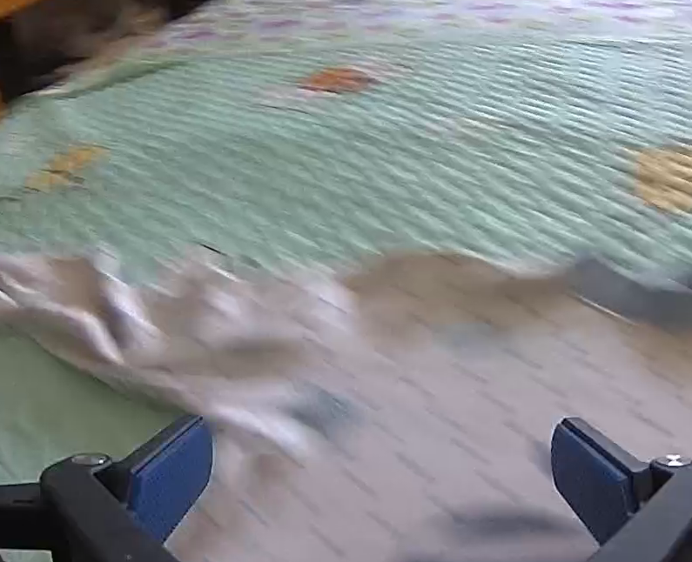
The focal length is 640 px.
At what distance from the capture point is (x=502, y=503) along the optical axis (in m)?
0.235

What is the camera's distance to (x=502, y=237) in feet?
1.261

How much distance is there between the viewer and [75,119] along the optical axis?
77.9cm

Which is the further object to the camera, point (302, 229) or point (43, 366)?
point (302, 229)

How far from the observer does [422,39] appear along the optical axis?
784mm

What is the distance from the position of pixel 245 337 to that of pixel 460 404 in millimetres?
122

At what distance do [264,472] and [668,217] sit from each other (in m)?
0.281

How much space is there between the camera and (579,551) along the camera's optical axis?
0.686ft

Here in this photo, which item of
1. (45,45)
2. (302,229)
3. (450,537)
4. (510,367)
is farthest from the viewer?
(45,45)

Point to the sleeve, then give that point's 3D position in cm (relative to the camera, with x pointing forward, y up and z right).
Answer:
[80,306], at (39.1, -1.7, -17.0)

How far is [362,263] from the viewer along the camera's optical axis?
381mm

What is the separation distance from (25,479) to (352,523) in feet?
0.572

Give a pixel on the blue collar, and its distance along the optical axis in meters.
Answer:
[672,289], 0.297 meters

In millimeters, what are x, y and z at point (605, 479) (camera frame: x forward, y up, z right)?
(102, -34, 44)

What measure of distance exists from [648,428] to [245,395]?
18.2 cm

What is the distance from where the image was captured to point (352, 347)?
325mm

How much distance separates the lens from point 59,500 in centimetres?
8.1

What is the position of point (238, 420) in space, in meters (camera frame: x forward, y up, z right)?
(0.283, -0.062, -0.048)

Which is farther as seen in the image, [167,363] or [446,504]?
[167,363]
